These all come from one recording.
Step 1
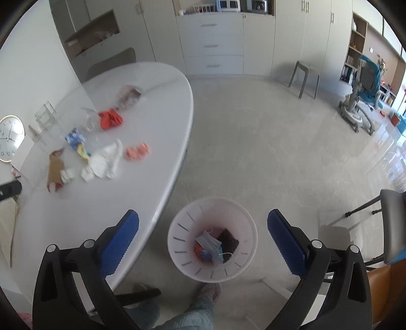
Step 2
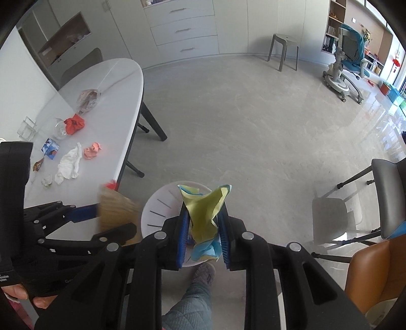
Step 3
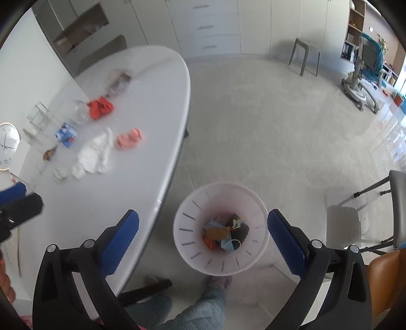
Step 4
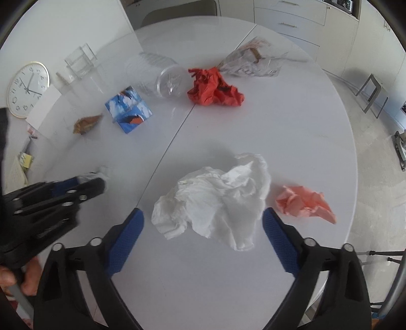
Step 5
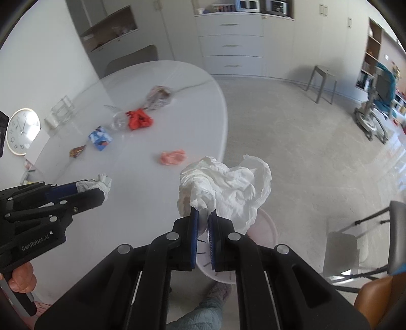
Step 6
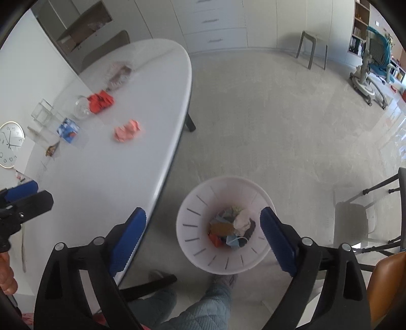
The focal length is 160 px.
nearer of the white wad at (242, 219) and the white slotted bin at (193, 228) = the white slotted bin
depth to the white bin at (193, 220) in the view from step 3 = 0.49 meters
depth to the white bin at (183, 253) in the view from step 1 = 0.45 meters
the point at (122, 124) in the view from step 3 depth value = 0.28 meters
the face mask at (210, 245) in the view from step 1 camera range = 0.56 meters
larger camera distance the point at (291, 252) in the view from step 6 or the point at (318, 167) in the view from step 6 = the point at (318, 167) in the view from step 6
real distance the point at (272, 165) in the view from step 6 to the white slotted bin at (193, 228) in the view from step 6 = 0.69 meters
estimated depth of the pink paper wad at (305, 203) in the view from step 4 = 0.11 meters
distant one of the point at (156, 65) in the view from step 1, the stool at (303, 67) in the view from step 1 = the stool at (303, 67) in the view from step 1
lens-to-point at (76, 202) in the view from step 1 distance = 0.25 meters
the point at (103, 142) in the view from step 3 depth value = 0.25 meters
